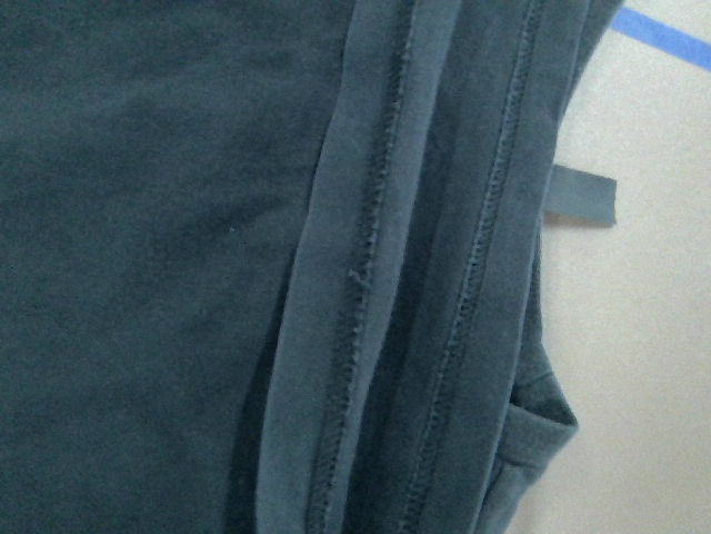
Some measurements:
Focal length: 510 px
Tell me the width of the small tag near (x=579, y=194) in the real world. roughly 1.5 centimeters
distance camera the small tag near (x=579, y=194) 17.2 centimeters from the camera.
